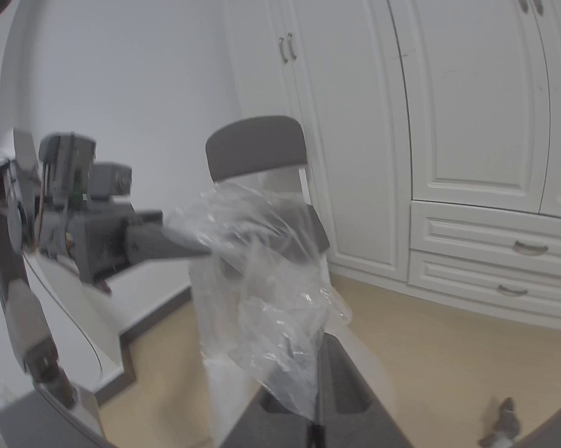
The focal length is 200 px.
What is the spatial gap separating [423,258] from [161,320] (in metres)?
1.334

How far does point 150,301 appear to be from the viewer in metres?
0.964

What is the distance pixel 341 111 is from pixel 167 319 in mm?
1319

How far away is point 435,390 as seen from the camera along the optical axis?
360 mm

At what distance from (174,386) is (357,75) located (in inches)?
51.33

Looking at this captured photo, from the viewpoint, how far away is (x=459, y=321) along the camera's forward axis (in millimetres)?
517

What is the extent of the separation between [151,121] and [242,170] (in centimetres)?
58.9

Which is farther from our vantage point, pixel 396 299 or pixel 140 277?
pixel 140 277

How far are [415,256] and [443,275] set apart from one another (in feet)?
0.430

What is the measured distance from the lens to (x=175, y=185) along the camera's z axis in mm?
1010

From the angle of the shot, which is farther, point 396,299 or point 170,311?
point 170,311

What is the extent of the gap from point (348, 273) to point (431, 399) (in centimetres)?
65.3

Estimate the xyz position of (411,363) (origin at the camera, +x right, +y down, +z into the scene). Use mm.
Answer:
(408, 453, 474)

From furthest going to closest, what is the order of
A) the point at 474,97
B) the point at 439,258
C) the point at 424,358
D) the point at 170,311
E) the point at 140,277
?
the point at 170,311, the point at 140,277, the point at 439,258, the point at 424,358, the point at 474,97

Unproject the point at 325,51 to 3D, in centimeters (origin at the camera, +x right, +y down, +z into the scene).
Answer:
(13.2, -58.5, 54.3)

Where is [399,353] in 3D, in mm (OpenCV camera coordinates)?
(390, 438, 522)

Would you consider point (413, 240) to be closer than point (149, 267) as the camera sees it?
Yes

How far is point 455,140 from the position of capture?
397mm

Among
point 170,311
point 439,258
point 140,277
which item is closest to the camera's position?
point 439,258

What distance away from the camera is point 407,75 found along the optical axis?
0.414 meters

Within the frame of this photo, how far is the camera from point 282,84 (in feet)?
2.385

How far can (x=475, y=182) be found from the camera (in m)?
0.395

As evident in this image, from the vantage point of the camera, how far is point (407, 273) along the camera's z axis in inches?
26.78
